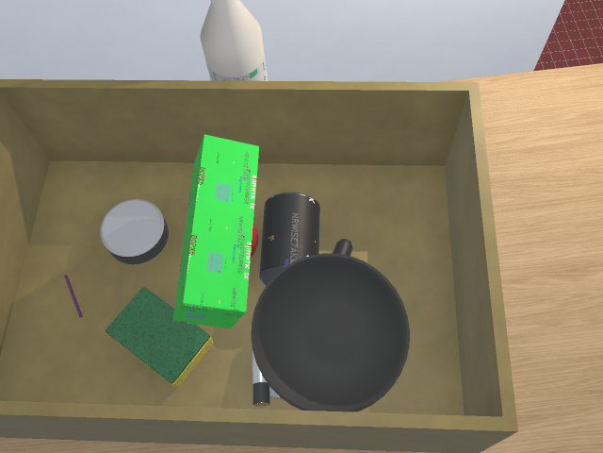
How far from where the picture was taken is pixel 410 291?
80.4cm

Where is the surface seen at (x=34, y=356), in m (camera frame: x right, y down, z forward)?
(-0.337, 0.163, 0.783)

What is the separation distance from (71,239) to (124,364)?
0.655ft

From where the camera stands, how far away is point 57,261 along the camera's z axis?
2.757ft

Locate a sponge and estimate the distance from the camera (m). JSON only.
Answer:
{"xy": [159, 337], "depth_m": 0.755}

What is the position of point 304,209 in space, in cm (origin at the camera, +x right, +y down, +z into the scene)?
(0.4, -2.1, 78.4)

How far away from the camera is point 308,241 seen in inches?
30.29

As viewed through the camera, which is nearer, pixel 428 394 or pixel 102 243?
pixel 428 394

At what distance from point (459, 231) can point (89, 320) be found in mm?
485

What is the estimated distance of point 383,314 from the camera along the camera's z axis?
677 millimetres

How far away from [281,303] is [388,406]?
186 mm

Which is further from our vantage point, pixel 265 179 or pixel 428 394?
pixel 265 179

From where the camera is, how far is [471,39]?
4.402 feet

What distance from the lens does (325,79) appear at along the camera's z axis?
1.41 meters

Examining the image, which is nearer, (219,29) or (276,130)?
(219,29)

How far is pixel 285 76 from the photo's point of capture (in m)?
1.38

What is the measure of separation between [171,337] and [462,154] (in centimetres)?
42.2

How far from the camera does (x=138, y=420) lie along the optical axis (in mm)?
588
